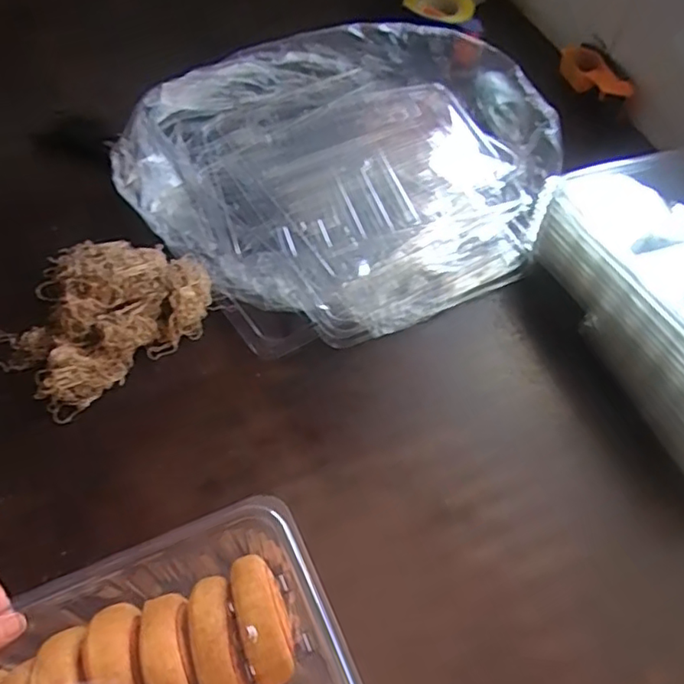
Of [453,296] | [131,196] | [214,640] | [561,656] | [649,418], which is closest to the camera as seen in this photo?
[214,640]

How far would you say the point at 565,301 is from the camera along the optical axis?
747mm

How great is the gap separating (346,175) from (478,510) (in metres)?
0.476

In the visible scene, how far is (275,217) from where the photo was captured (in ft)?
2.673

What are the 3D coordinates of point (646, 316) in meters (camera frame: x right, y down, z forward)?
(0.330, -0.028, 0.636)

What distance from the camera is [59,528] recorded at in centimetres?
58.3

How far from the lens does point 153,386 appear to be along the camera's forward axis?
0.682 m

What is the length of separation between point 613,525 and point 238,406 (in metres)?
0.413

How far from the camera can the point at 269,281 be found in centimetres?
75.1

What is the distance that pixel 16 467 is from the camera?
0.620m

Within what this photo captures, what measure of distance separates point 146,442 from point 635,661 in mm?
515

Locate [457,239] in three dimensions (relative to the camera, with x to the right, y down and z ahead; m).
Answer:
(0.152, -0.134, 0.767)

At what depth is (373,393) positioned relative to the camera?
2.186 feet

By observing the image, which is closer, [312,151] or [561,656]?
[561,656]

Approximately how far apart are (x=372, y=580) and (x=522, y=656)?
149 mm

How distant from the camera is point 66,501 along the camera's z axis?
59.6cm

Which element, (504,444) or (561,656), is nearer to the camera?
(561,656)

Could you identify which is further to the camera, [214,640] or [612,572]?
[612,572]

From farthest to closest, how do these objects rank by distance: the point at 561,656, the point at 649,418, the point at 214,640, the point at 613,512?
1. the point at 649,418
2. the point at 613,512
3. the point at 561,656
4. the point at 214,640

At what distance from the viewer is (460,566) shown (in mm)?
572

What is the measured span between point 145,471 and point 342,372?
23.9 centimetres

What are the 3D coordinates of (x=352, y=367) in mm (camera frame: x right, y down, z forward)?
(12, 30, 686)

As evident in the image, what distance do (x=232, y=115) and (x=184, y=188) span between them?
159 millimetres
